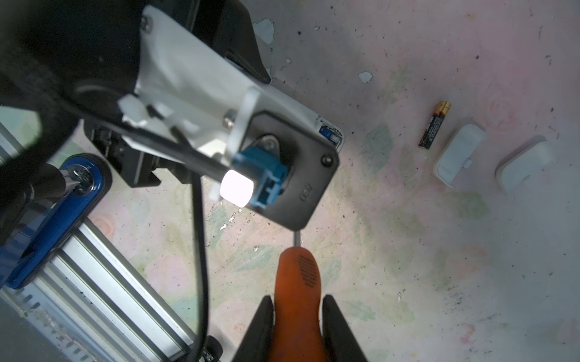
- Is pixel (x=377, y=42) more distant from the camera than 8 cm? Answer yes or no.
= Yes.
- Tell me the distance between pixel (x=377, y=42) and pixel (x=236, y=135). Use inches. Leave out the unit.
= 7.5
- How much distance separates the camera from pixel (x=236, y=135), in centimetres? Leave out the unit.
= 6.4
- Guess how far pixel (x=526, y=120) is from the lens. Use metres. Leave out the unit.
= 0.206
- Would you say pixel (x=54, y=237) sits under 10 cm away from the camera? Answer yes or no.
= No.
